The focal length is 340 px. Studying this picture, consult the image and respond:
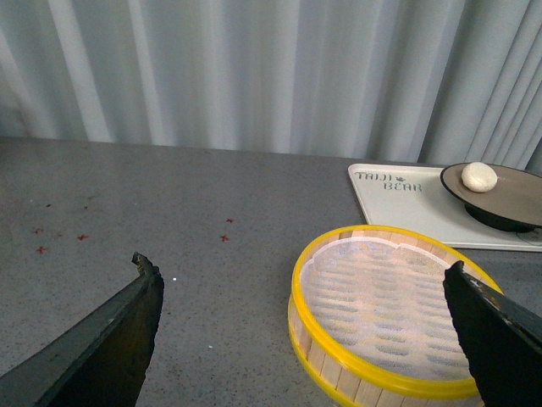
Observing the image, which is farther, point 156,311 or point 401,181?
point 401,181

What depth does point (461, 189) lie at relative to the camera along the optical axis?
60.8 centimetres

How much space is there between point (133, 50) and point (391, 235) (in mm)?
618

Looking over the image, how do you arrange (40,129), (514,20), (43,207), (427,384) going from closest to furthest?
(427,384)
(43,207)
(514,20)
(40,129)

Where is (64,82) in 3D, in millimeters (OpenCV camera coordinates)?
(-460, -281, 748)

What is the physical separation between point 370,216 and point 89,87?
0.636 metres

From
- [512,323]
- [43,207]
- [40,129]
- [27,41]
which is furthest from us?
[40,129]

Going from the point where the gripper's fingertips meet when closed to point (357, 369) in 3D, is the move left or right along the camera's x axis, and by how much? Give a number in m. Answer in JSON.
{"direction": "right", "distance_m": 0.061}

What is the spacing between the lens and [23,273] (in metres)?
0.419

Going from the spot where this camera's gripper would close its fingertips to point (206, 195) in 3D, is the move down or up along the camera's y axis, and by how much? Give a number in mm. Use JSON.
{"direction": "up", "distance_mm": 45}

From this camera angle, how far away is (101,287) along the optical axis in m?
0.407

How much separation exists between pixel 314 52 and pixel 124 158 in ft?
1.500

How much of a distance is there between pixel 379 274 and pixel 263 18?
524 millimetres

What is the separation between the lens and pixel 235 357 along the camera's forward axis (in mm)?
335

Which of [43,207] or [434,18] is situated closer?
[43,207]

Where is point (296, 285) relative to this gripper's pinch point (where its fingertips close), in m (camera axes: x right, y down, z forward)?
(0.018, 0.057, 0.243)

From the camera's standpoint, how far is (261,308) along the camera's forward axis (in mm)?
391

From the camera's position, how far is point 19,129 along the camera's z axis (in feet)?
2.623

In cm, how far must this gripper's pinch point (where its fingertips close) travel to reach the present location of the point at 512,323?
5.3

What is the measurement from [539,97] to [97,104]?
3.014 ft

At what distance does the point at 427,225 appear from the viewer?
553mm

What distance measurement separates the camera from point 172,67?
704 mm

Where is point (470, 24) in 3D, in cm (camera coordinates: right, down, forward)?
(38.1, -35.0, 63.7)

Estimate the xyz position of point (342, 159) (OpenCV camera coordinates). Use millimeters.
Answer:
(166, -111, 777)

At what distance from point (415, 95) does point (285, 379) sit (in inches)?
23.92

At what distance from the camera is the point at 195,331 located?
0.358m

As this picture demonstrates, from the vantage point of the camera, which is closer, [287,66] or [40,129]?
[287,66]
